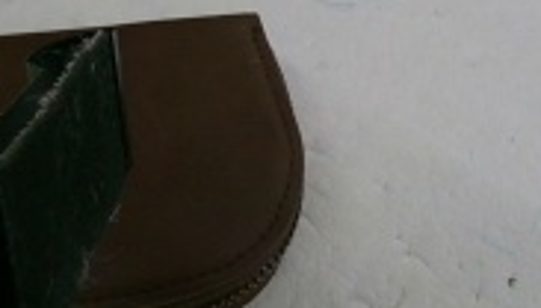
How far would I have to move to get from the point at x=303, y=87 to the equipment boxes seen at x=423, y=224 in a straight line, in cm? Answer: No equipment boxes in view, so I can't say.
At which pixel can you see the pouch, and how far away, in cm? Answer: x=205, y=134, 16.0 centimeters
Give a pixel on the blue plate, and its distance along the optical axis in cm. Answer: No blue plate in view, so I can't say.
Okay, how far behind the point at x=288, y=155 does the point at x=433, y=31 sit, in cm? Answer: Approximately 5.9 centimeters.
